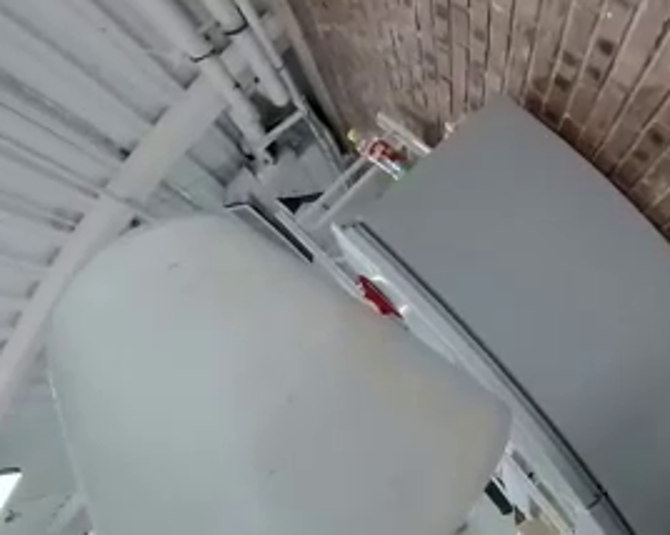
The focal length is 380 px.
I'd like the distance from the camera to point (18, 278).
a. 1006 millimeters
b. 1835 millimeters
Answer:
b
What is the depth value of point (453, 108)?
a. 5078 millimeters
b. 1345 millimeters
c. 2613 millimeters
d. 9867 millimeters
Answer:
b
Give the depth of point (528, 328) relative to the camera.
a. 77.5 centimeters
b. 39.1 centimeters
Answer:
a
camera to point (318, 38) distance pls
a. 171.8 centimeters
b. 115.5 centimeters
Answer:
a
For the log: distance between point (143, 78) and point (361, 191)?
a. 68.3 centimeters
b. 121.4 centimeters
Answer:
b
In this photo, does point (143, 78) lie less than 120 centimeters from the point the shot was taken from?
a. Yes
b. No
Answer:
b
